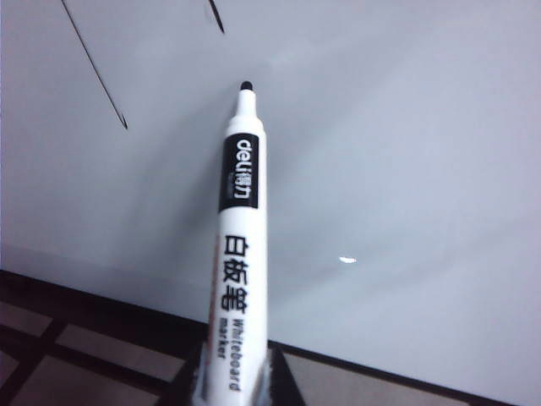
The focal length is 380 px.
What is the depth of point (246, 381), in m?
0.084
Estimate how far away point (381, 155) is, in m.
0.154
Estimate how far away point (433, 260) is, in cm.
19.2
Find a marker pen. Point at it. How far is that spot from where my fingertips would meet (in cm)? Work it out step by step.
Where the fingertips would meet: pixel (239, 351), depth: about 9.6 cm
Marker pen: pixel (235, 351), depth: about 8.8 cm
Ahead = object depth - fingertip depth = 8.8 - 9.6 = -0.8 cm
Right of the fingertips: about 0.0 cm
Down from the fingertips: about -0.3 cm
Distance = sqrt(ahead^2 + right^2 + down^2) = sqrt((-0.8)^2 + 0.0^2 + (-0.3)^2) = 0.9 cm
